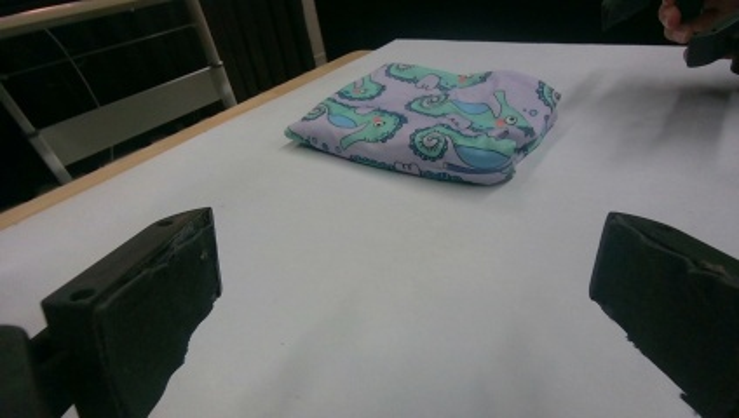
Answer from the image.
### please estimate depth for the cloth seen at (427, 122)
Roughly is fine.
Roughly 31cm from the viewpoint.

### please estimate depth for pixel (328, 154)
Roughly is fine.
Roughly 36cm from the viewpoint.

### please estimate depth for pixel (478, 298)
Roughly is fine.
Roughly 20cm from the viewpoint.

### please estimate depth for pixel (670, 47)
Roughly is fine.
Roughly 46cm from the viewpoint.

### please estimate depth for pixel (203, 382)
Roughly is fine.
Roughly 19cm from the viewpoint.

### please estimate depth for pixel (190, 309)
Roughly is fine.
Roughly 8cm from the viewpoint.

